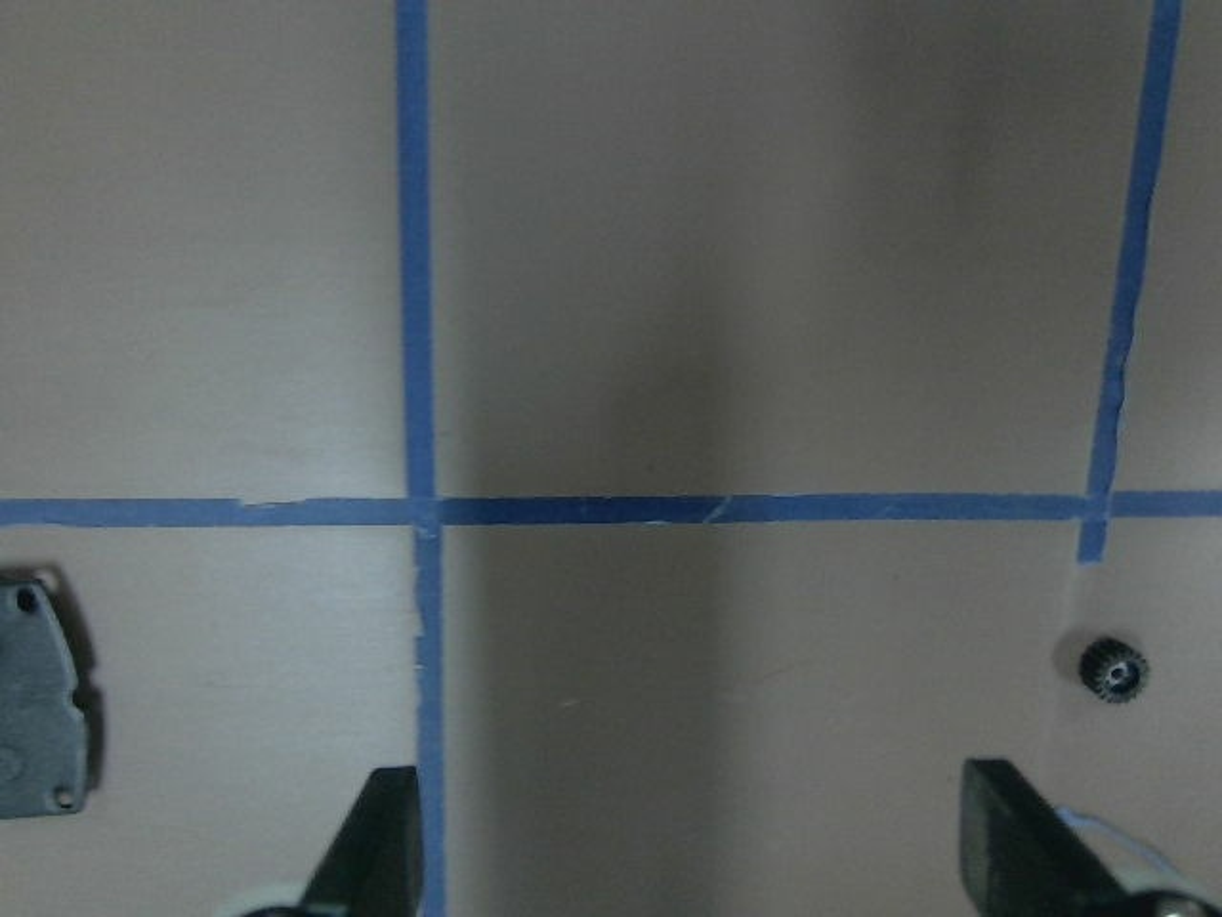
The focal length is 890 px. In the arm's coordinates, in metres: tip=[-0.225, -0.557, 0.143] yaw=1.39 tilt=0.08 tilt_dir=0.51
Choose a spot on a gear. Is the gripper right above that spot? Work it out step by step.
Gear: at (1114, 669)
Spot straight below the gripper: (631, 545)
Error right in the picture ≈ 0.181 m
Error up in the picture ≈ -0.054 m
Picture right, in the arm's axes = (cos(yaw), sin(yaw)) = (cos(1.39), sin(1.39)) = (0.180, 0.984)
Picture up, in the arm's axes = (-sin(yaw), cos(yaw)) = (-0.984, 0.180)
Move = error right × picture right + error up × picture up = 0.181 × (0.180, 0.984) + (-0.054) × (-0.984, 0.180) = (0.086, 0.168) m
Goal = tip + move = (-0.225, -0.557) + (0.086, 0.168) = (-0.139, -0.389) m
Length of the move = √(0.086² + 0.168²) = 0.189 m
Lined up (within 0.02 m)? 0.189 ≥ 0.02, so no
